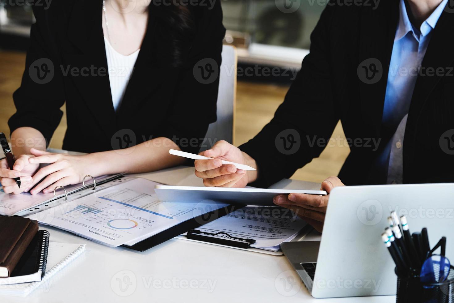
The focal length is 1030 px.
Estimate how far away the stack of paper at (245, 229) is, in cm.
186.5
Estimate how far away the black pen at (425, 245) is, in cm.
157.6
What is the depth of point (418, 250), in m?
1.579
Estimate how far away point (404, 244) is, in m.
1.574
